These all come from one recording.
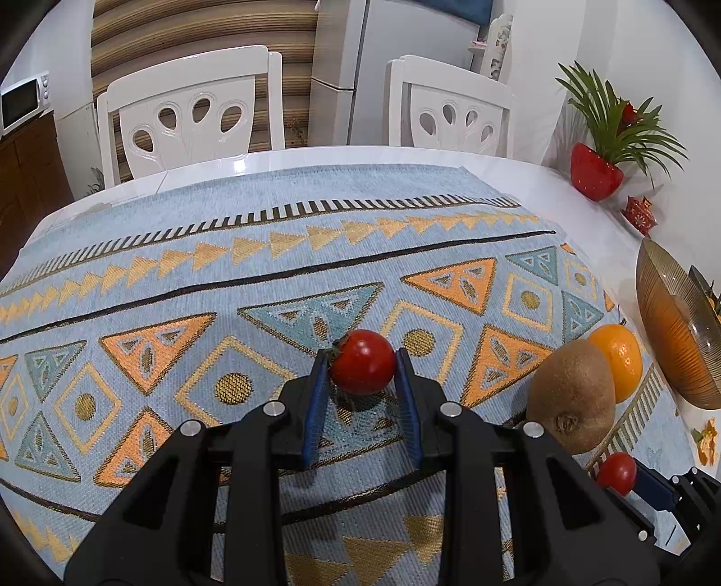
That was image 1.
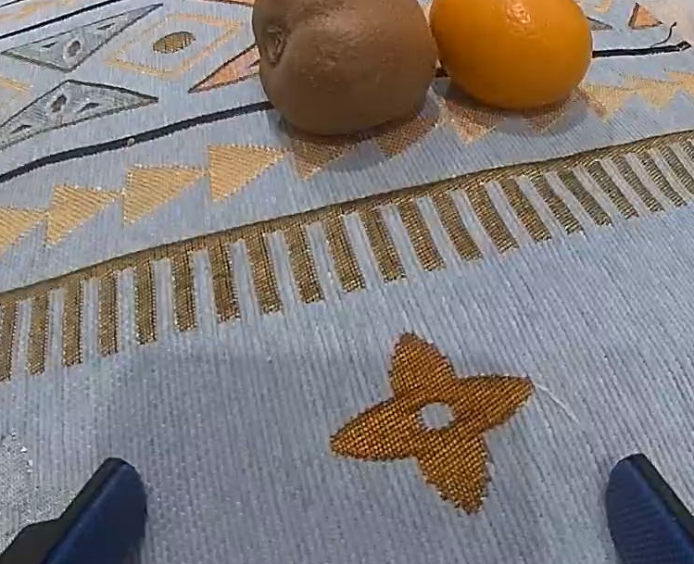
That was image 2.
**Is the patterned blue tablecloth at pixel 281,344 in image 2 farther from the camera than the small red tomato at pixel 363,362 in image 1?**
yes

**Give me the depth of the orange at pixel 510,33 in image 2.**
0.161 m

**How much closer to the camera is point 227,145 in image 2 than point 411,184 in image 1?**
0.116 m

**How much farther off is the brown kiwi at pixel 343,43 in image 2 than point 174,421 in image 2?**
0.029 m

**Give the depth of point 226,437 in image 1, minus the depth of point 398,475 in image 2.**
-0.043 m

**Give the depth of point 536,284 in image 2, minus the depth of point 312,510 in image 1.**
0.052 m

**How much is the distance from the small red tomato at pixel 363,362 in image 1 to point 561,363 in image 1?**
0.092 m

